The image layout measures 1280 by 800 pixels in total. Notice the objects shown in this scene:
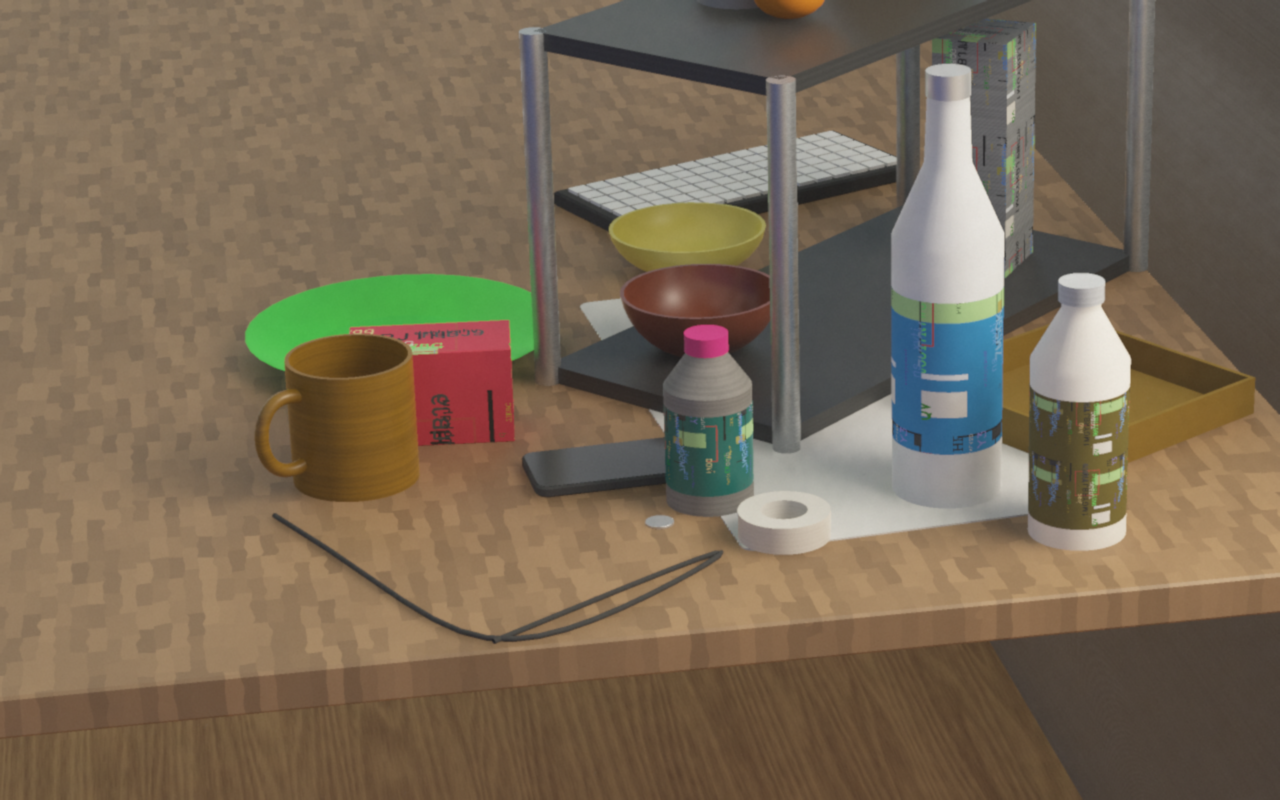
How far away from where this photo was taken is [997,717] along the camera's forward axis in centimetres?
394.7

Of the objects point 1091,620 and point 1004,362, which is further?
point 1004,362

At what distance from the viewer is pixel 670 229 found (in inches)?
108.62

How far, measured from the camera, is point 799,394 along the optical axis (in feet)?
7.64

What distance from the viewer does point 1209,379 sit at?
240.0 centimetres

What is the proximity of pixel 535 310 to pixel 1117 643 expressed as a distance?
1291 millimetres

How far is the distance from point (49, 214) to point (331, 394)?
739 millimetres

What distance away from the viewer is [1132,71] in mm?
2610

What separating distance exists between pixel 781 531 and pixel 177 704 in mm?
419

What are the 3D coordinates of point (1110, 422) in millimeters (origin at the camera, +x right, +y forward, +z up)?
(309, 2140, -15)

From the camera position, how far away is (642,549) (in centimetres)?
219.3

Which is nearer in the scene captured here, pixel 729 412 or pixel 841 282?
pixel 729 412

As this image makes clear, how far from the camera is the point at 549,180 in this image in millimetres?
2418

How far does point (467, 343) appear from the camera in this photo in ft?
7.75

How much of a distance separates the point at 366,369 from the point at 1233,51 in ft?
3.38

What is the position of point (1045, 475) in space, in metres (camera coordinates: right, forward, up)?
(0.269, 2.161, -0.050)

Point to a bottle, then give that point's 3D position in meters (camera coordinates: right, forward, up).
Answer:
(947,316), at (0.206, 2.185, 0.056)
